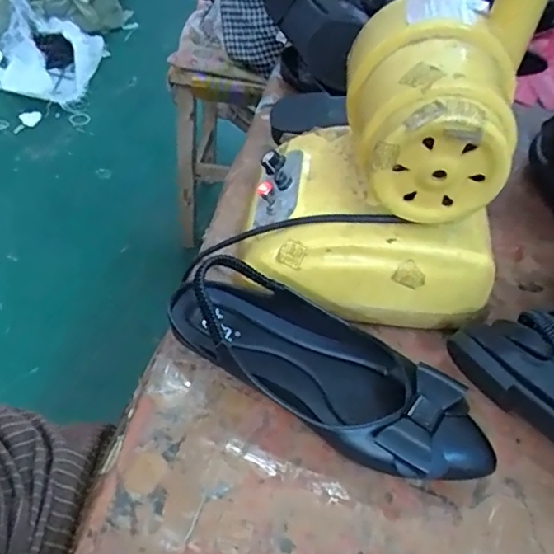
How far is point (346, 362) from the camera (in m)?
0.36
